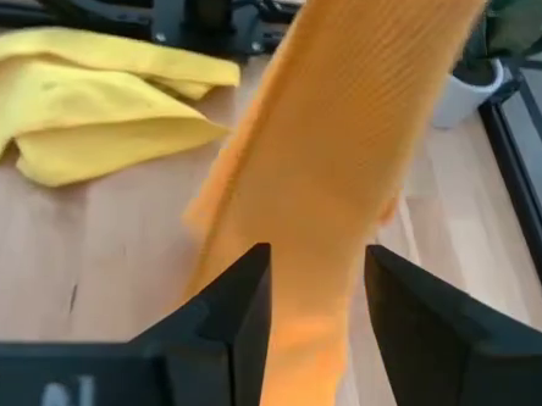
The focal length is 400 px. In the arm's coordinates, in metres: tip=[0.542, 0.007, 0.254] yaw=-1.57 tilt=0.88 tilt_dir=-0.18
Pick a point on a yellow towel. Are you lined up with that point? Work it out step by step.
Yellow towel: pixel (45, 87)
Spot straight below the gripper: (224, 369)
Error right in the picture ≈ -0.181 m
Error up in the picture ≈ 0.221 m
Picture right, in the arm's axes = (cos(yaw), sin(yaw)) = (cos(-1.57), sin(-1.57)) = (0.001, -1.000)
Picture up, in the arm's axes = (-sin(yaw), cos(yaw)) = (1.000, 0.001)
Move = error right × picture right + error up × picture up = -0.181 × (0.001, -1.000) + 0.221 × (1.000, 0.001) = (0.221, 0.181) m
New position = tip + move = (0.542, 0.007) + (0.221, 0.181) = (0.763, 0.188) m
Length of the move = √(0.221² + 0.181²) = 0.286 m
Lined up (within 0.02 m)? 0.286 ≥ 0.02, so no
